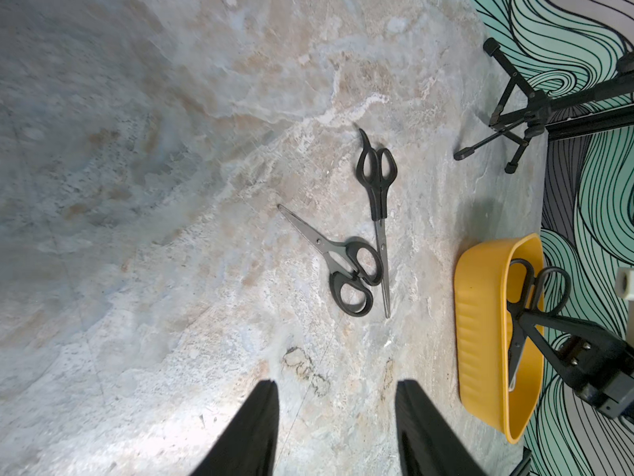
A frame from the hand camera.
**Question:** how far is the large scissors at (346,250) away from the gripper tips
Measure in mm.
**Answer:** 136

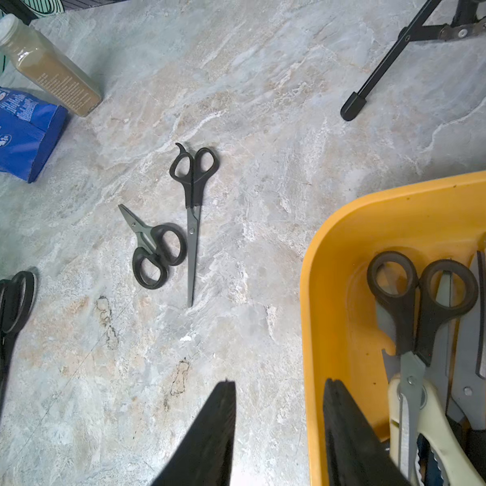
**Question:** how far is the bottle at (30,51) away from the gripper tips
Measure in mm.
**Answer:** 425

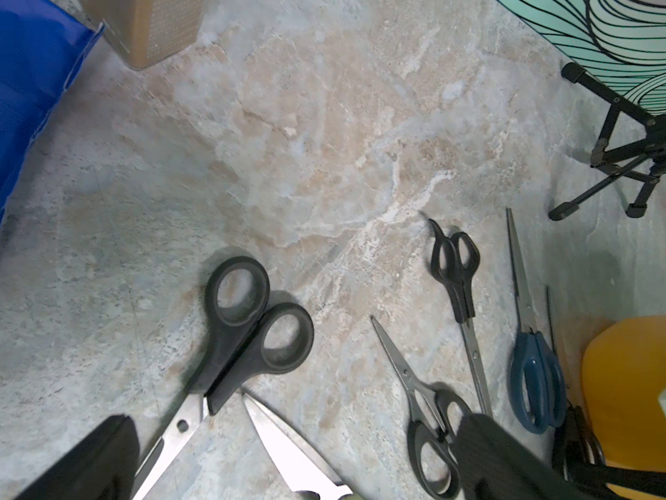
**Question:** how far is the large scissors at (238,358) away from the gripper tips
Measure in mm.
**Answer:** 75

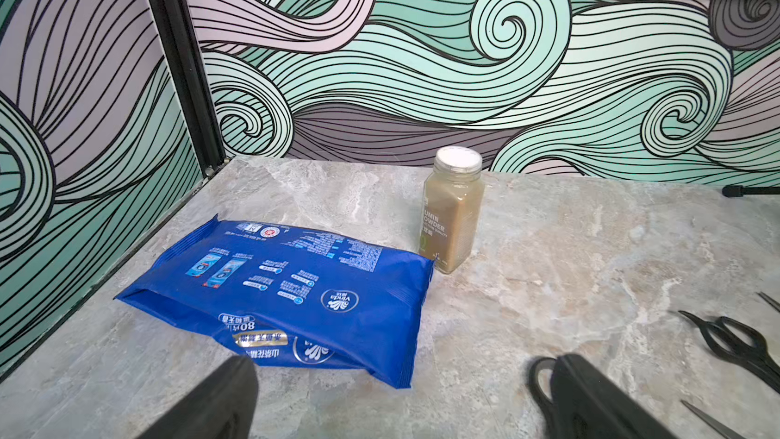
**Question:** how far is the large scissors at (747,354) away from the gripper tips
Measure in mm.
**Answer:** 314

